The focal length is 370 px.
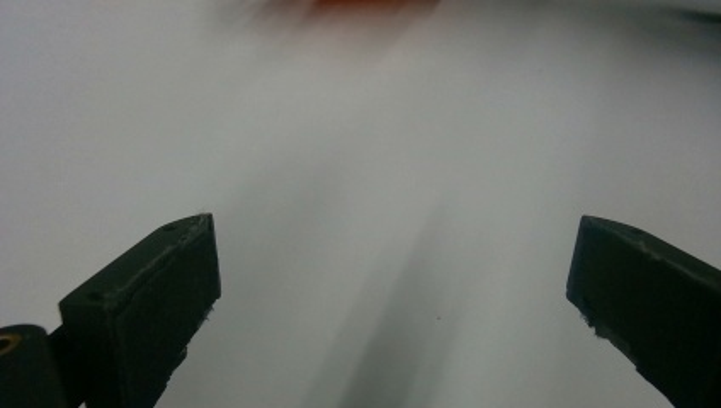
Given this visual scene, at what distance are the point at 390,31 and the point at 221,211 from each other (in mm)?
177

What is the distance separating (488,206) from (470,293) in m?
0.05

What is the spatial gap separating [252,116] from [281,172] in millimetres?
46

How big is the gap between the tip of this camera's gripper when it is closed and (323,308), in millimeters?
70

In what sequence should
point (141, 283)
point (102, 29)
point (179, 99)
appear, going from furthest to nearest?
point (102, 29)
point (179, 99)
point (141, 283)

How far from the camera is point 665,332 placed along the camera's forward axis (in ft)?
0.22

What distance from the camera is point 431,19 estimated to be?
275 mm

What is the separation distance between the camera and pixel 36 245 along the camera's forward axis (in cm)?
17.4

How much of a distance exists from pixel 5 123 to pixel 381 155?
0.709ft

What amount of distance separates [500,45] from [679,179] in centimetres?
14.0

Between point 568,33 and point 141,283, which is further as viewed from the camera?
point 568,33

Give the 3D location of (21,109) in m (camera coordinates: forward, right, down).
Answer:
(0.215, -0.199, -0.056)

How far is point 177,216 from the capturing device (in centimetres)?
18.5

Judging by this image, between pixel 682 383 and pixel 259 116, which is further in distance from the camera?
pixel 259 116

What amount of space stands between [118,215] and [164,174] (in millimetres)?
30

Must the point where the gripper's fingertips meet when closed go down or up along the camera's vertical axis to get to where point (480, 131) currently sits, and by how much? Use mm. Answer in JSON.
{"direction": "up", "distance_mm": 51}

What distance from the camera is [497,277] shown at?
6.95 inches

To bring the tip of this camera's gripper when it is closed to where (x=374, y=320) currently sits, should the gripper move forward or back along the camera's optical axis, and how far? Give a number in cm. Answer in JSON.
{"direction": "forward", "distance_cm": 5.1}

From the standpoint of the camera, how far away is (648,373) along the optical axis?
0.07 metres

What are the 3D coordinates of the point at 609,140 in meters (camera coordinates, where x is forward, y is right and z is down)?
(0.224, 0.152, -0.039)

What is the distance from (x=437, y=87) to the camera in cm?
24.0

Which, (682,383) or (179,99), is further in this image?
(179,99)

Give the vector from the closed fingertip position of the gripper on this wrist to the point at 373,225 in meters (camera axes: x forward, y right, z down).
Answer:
(0.074, -0.003, 0.003)

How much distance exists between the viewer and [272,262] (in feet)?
0.57

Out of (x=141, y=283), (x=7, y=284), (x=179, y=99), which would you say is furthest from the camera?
(x=179, y=99)

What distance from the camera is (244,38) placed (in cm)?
25.5

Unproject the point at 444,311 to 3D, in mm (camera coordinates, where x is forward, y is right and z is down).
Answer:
(167, 38, 49)
